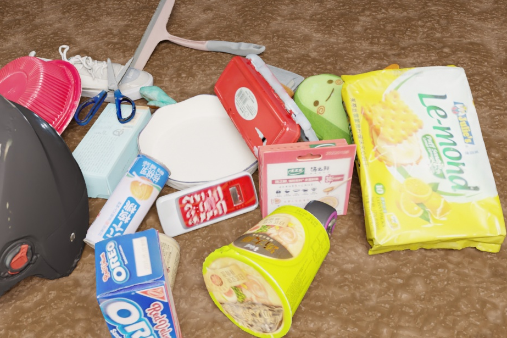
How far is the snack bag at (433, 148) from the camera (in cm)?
63.2
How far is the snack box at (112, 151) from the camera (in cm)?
78.1
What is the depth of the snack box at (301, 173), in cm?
64.7
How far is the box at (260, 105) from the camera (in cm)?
74.2
